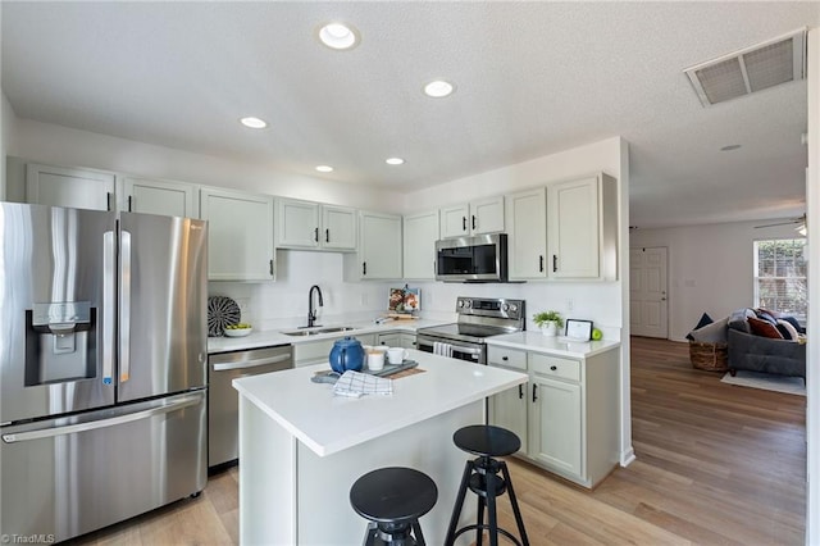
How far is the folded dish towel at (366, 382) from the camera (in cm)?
157.9
